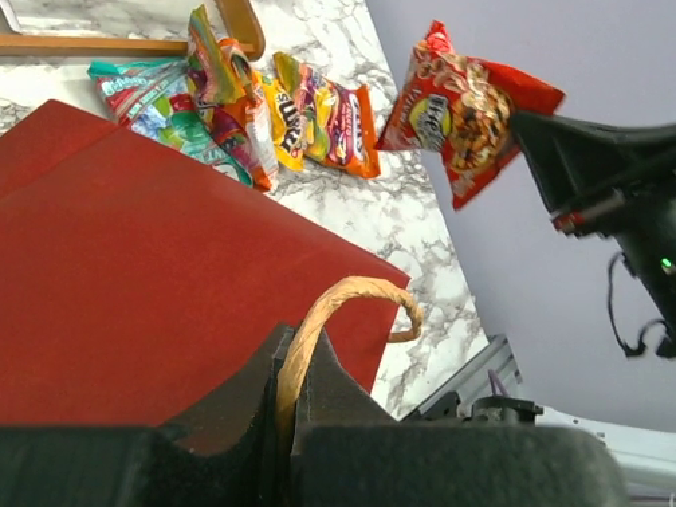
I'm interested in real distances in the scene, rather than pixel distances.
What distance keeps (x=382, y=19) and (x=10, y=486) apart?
96.0 cm

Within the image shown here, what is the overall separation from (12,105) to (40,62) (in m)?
0.052

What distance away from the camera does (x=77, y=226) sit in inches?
8.91

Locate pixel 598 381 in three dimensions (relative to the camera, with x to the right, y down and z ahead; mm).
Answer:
(410, 202, 829)

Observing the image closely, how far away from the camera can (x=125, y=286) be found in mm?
201

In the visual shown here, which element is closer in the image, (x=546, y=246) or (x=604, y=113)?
(x=604, y=113)

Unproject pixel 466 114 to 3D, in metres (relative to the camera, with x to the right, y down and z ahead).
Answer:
(0.093, -0.101, 0.388)

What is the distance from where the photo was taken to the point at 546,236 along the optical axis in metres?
0.831

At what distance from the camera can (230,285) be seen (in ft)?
0.686

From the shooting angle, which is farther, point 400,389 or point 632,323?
point 632,323

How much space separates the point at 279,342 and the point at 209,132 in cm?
42.4

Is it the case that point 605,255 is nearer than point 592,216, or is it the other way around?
point 592,216

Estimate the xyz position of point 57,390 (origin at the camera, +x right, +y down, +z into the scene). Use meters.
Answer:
(-0.091, 0.044, 0.164)

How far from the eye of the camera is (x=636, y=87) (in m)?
0.723

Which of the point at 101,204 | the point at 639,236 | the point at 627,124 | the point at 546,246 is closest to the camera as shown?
the point at 101,204

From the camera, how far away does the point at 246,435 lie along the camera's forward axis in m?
0.069

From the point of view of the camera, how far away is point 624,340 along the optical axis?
0.796m

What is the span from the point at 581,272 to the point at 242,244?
2.342ft

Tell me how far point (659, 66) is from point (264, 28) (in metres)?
0.517

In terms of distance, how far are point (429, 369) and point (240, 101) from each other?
448 mm

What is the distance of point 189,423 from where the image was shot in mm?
77

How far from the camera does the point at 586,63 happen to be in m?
0.752

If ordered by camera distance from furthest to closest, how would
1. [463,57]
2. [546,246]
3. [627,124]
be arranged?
[546,246], [627,124], [463,57]
